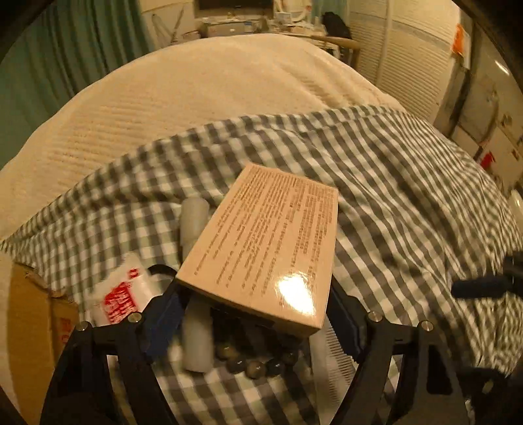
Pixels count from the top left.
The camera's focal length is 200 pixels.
Am I right that the tan printed box at x=268, y=242 is wider than 10 cm? Return a boolean. Answer: False
Give me the depth of the cream blanket at x=196, y=98. Use centimeters. Answer: 20.2
Given the white tube at x=196, y=333 and the checked cloth at x=409, y=183, return the one farther from the camera. Answer: checked cloth
